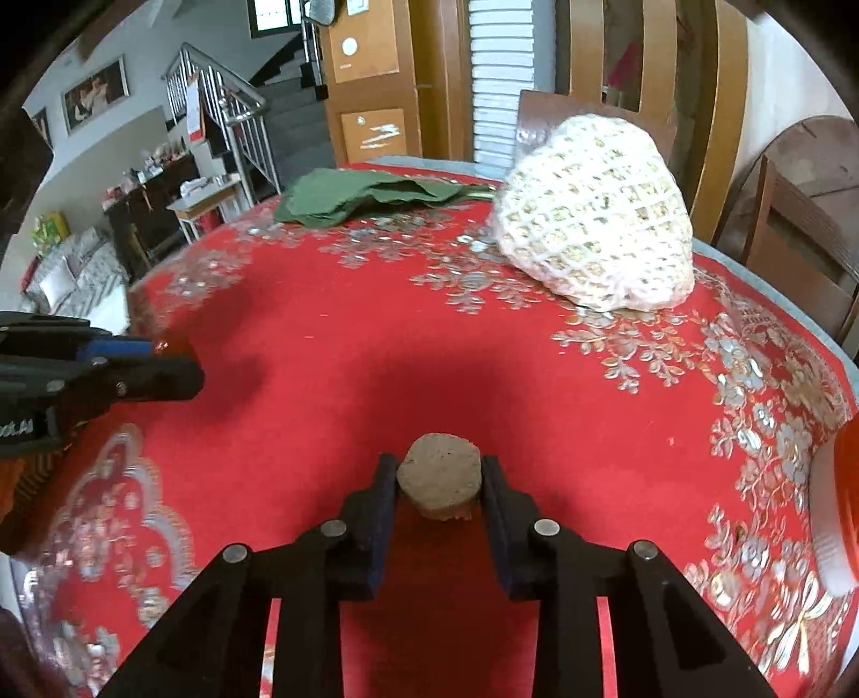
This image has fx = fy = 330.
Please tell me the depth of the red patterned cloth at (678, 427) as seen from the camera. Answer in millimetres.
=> around 141 mm
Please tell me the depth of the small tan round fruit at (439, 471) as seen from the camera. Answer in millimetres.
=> around 110 mm
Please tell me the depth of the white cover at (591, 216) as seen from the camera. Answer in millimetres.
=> around 163 mm
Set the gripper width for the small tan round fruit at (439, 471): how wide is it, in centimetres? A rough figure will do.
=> around 3 cm
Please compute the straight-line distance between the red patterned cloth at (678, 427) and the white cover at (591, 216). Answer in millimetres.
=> around 131 mm
